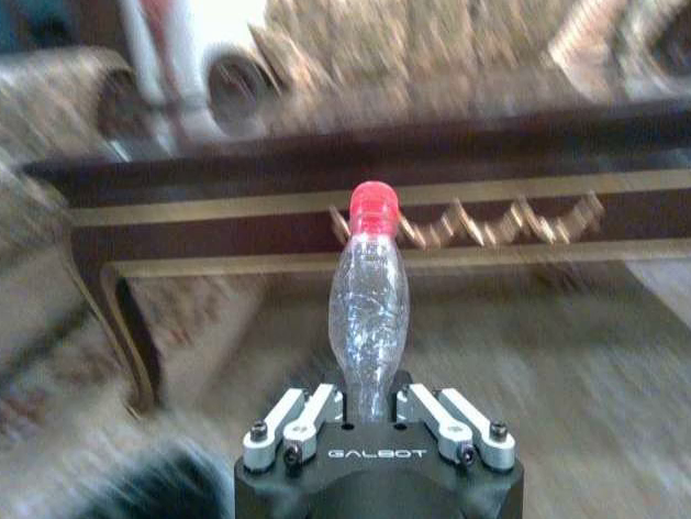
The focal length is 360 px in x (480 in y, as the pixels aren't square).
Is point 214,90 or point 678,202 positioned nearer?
point 678,202

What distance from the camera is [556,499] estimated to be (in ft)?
2.056

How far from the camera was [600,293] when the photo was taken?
1.088 metres

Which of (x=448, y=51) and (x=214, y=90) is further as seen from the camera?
(x=448, y=51)

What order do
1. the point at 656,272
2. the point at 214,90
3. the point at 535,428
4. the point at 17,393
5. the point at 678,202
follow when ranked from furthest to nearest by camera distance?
the point at 214,90 → the point at 656,272 → the point at 17,393 → the point at 535,428 → the point at 678,202

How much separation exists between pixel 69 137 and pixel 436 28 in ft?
6.001

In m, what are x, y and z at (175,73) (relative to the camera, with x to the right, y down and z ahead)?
(-1.254, -1.028, 2.605)

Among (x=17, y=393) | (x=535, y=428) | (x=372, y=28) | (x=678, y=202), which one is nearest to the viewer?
(x=678, y=202)

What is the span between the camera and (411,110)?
1.886 ft

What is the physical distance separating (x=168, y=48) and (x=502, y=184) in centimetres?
264.1

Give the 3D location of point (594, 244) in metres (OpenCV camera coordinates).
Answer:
(0.431, -0.019, 0.605)

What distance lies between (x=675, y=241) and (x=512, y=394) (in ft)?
1.274

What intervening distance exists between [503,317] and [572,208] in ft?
1.669

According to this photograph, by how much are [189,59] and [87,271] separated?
2213 mm

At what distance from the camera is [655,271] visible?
115.3 cm

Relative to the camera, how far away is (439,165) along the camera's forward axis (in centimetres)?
60.3

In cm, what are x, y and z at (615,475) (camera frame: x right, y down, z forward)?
(50.3, 30.1, 64.6)

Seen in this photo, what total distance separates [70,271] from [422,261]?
0.754 metres

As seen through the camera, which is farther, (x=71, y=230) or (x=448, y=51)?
(x=448, y=51)

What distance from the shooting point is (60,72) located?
1.324 m

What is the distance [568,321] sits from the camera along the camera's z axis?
1001mm

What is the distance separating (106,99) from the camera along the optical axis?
134.1 cm

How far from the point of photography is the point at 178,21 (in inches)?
99.68
